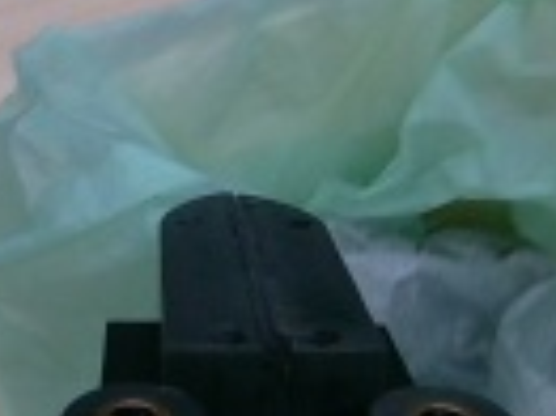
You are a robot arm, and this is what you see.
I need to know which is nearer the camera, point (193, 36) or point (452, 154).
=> point (193, 36)
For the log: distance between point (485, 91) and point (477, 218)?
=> 2.7 cm
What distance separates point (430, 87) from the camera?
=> 19.7 cm
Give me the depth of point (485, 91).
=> 19.6 cm
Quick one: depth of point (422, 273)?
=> 19.4 cm
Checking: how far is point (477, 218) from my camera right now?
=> 20.2 cm
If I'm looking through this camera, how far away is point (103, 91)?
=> 16.3 cm
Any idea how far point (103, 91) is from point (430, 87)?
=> 7.1 cm
